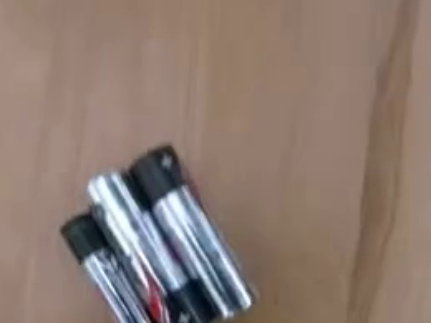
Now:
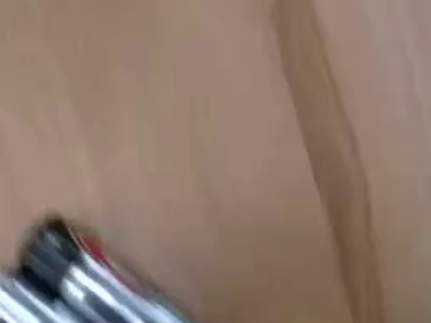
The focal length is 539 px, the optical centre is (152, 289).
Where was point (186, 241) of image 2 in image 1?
[252, 206]
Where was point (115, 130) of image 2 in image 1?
[231, 103]
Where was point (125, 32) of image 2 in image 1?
[267, 34]
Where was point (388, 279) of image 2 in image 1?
[383, 289]
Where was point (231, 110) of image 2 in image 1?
[321, 125]
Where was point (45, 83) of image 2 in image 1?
[191, 45]
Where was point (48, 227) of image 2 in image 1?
[161, 154]
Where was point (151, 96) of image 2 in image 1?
[268, 90]
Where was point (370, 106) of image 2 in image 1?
[417, 164]
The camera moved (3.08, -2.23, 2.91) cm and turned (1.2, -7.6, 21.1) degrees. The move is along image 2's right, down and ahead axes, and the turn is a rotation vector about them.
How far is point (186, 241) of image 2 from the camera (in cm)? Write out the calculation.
Match in image 1: (252, 206)
Lens distortion: small
Without the rotation = (252, 206) rotated by (-1.2, 7.6, -21.1) degrees = (290, 171)
Disparity in x = 290 - 186 = 104 px
Pixels from centre = 290 - 152 = 138 px
Depth = (focal length * move right - pixels from centre * move ahead) / disparity = (539 * 3.08 - 138 * 2.91) / 104 = (1660.12 - 401.58) / 104 = 1258.54 / 104 = 12.1 cm
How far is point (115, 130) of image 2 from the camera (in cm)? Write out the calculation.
Match in image 1: (231, 103)
Lens distortion: small
Without the rotation = (231, 103) rotated by (-1.2, 7.6, -21.1) degrees = (231, 83)
Disparity in x = 231 - 115 = 116 px
Pixels from centre = 231 - 152 = 79 px
Depth = (focal length * move right - pixels from centre * move ahead) / disparity = (539 * 3.08 - 79 * 2.91) / 116 = (1660.12 - 229.89) / 116 = 1430.23 / 116 = 12.3 cm
